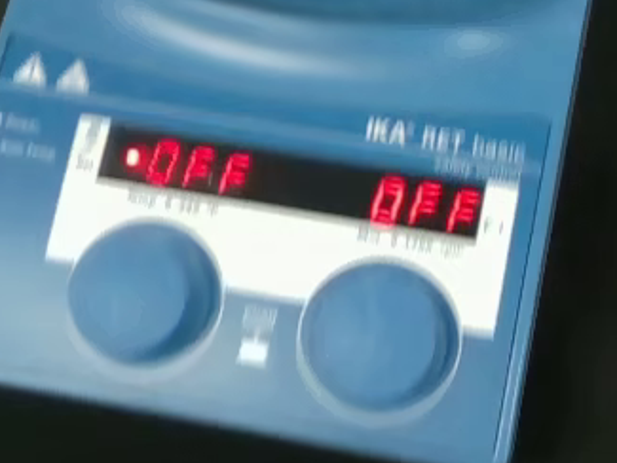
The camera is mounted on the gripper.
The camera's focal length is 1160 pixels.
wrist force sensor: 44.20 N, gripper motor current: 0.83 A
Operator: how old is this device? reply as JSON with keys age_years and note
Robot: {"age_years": null, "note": "can't tell the age from a photo"}
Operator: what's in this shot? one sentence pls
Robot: A tilted, slightly blurry close-up of a blue IKA RET basic lab device with two round knobs and a red digital display reading OFF on both sides.
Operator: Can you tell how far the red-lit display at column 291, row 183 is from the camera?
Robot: about 11.9 in
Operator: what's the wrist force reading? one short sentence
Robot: The wrist force sensor reads 44.20 N.
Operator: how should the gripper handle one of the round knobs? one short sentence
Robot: Grip it lightly around its rim and turn it slowly without pulling.
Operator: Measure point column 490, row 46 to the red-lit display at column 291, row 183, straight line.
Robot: about 2.5 in
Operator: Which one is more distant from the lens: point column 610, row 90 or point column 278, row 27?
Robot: point column 610, row 90
